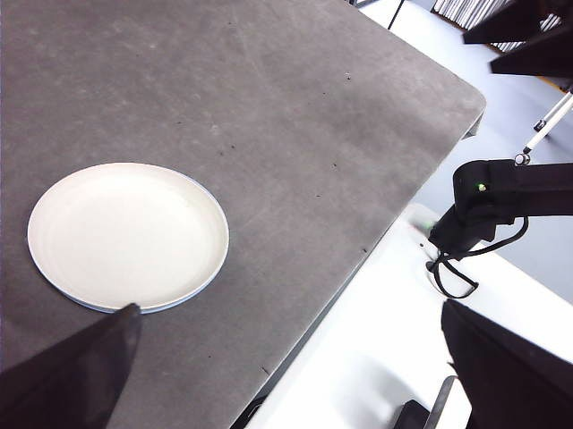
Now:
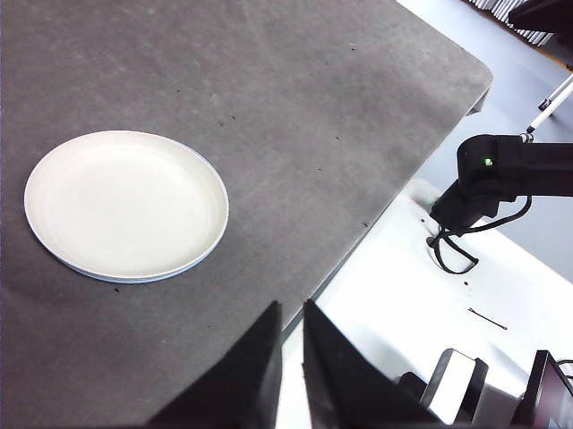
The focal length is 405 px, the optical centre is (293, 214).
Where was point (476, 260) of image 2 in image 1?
[476, 284]
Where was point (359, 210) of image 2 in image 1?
[358, 236]
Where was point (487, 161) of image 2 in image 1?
[480, 186]
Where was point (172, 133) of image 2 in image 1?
[173, 164]
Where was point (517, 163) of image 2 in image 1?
[512, 187]
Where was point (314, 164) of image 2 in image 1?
[313, 190]
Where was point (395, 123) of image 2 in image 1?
[391, 149]
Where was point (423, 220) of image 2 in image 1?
[421, 244]
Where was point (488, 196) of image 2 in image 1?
[485, 219]
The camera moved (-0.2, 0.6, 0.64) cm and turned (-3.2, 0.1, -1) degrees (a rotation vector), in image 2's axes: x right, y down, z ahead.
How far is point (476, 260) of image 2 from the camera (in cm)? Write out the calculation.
Match in image 1: (476, 284)
Lens distortion: small
Corrected for the turn = (476, 284) rotated by (3.2, -0.1, 1) degrees = (473, 264)
Disparity in y = 264 - 260 = 4 px, too small to triangulate
Estimated depth ≈ 57.6 cm
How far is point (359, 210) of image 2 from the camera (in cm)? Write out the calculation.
Match in image 1: (358, 236)
Lens distortion: small
Corrected for the turn = (358, 236) rotated by (3.2, -0.1, 1) degrees = (357, 214)
Disparity in y = 214 - 210 = 4 px, too small to triangulate
Estimated depth ≈ 57.3 cm
